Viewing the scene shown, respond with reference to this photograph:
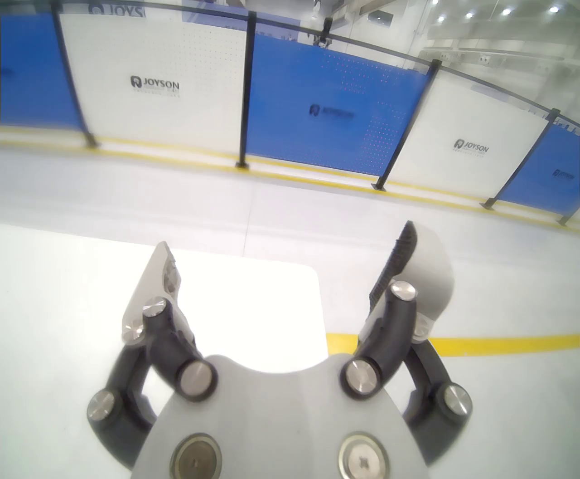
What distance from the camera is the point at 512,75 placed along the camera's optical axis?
1720mm

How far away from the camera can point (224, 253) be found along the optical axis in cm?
130.0

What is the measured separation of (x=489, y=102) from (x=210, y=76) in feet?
7.837

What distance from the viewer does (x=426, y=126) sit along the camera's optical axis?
1945 millimetres

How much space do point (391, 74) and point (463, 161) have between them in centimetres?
119.7

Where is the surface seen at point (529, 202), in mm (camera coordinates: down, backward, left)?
(-318, -2459, -2904)

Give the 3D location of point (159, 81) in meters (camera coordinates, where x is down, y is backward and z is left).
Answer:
(-1.189, -1.682, 1.053)

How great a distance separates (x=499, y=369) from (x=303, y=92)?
2223 mm

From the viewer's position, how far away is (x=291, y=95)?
178.7 cm

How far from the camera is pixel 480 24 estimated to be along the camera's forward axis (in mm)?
1578

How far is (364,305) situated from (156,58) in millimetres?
2278

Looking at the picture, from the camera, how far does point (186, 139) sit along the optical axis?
200.1 centimetres

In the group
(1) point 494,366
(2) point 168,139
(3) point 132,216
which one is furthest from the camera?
(2) point 168,139

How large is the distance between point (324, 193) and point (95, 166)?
1.951m

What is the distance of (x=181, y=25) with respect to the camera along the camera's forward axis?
4.785ft

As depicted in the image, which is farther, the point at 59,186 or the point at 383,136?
the point at 383,136

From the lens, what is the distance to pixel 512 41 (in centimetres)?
161.2

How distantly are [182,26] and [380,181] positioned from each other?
83.85 inches

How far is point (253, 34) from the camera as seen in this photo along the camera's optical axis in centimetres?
152.2

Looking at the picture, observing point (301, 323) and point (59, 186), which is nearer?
point (301, 323)

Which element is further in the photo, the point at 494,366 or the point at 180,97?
the point at 180,97

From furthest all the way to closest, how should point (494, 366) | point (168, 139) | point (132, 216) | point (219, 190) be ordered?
point (168, 139) > point (219, 190) > point (132, 216) > point (494, 366)

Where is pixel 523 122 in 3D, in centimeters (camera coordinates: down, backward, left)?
(-100.4, -188.4, -220.2)
